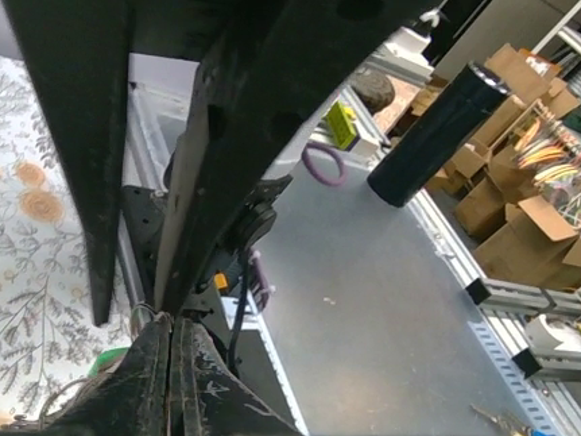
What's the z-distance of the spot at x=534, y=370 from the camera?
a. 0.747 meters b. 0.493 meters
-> a
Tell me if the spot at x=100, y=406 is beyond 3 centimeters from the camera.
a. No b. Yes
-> b
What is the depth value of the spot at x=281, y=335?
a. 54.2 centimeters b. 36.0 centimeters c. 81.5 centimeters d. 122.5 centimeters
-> a
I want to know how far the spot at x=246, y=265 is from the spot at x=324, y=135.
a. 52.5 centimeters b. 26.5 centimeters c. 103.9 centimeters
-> a
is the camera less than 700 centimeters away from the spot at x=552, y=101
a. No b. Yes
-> b
